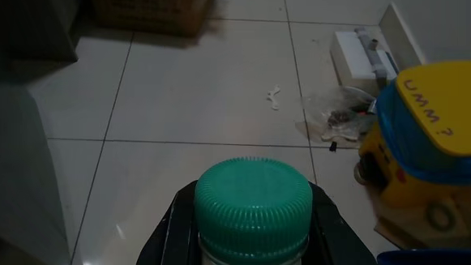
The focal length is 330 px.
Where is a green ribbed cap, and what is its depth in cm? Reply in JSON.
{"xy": [254, 202], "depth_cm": 6.7}
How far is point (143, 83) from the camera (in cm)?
102.1
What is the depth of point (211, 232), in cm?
7.0
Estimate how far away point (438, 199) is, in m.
0.828
